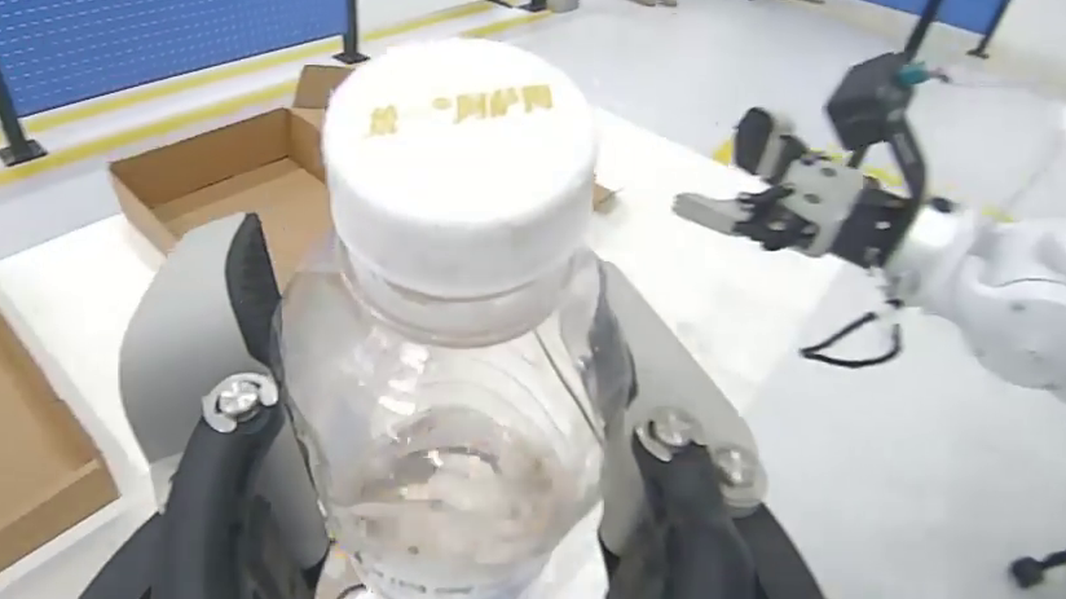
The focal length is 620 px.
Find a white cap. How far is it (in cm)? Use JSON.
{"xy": [462, 150], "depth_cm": 8.1}
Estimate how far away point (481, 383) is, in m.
0.096
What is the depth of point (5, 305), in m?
0.536
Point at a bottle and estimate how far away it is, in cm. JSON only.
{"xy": [456, 373], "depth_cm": 9.5}
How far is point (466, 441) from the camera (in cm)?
9.6
